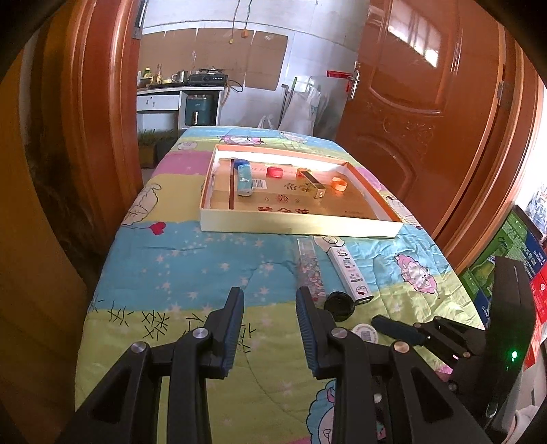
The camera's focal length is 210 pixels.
Say which is more distant from the camera: point column 260, row 403 or point column 342, row 94. Use a full sentence. Depth comparison of point column 260, row 403 and point column 342, row 94: the farther is point column 342, row 94.
How far does the camera sit from point column 341, row 325 (cm)? Use a full sentence. Relative to the camera, point column 341, row 325 sits at a depth of 18.2 cm.
checking depth order, point column 299, row 299 or point column 379, row 244 nearer the camera? Use a full sentence. Comparing how far point column 299, row 299 and point column 379, row 244 are from the camera, the nearer is point column 299, row 299.
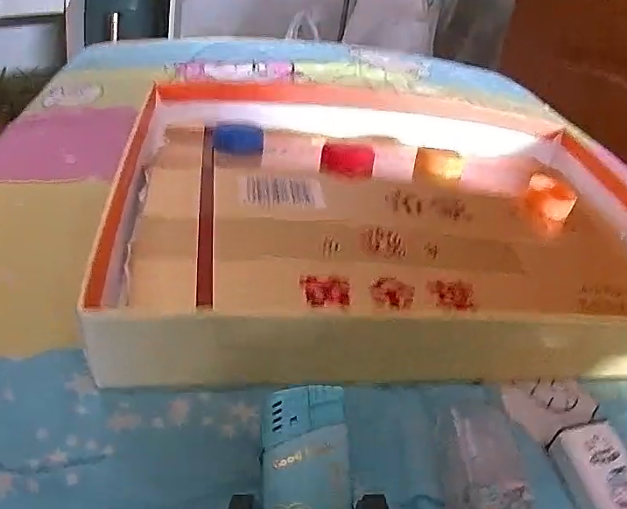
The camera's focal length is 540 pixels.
Say which is more distant from the camera: point column 0, row 335 or point column 306, row 62. Use a full sentence. Depth comparison of point column 0, row 335 and point column 306, row 62: the farther is point column 306, row 62.
How far does the camera sit from point column 2, row 215 (cm)? Use a full sentence. Relative to the camera, point column 2, row 215 sits at a depth of 23.8 cm.
checking depth order, point column 278, row 461 or point column 260, row 375 nearer the camera? Use a full sentence. Comparing how far point column 278, row 461 and point column 260, row 375 are from the camera, the nearer is point column 278, row 461.
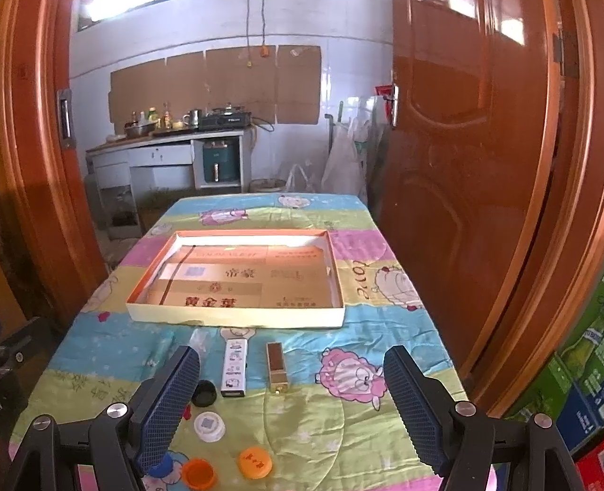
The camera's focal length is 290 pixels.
Say which is more distant from the camera: point column 358, row 245 or point column 133, row 101. Use a full sentence. Depth comparison of point column 358, row 245 and point column 133, row 101: the farther is point column 133, row 101.
How far does the camera sit from point column 336, row 319 (cm)? Use a full sentence. Relative to the camera, point column 336, row 319 sits at a depth of 36.0 cm.
checking depth order, point column 136, row 80 or point column 260, row 402 nearer the camera? Use a full sentence. Comparing how far point column 136, row 80 and point column 260, row 402 are from the camera, the nearer is point column 260, row 402.
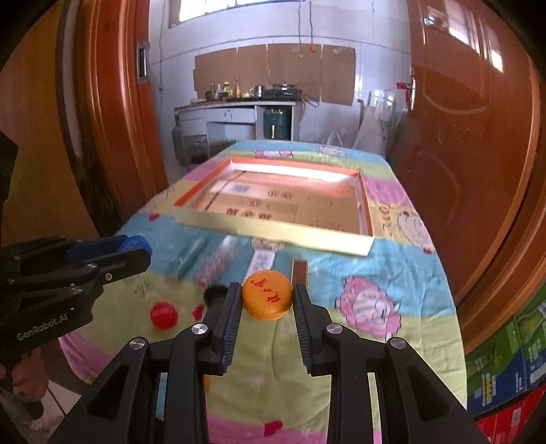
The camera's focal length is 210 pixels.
Say which is more distant from the camera: point column 367, row 227 or point column 117, row 301. Use a full sentence. Depth comparison of point column 367, row 227 and point column 117, row 301: the farther is point column 367, row 227.
How far does the camera sit from point column 315, row 333 (cm)? Use a full sentence. Relative to the camera, point column 315, row 333 sits at a depth of 7.1 cm.
checking depth order, point column 273, row 155 or point column 329, row 346 nearer the camera? Use a full sentence. Comparing how far point column 273, row 155 and point column 329, row 346 are from the camera, the nearer is point column 329, row 346.
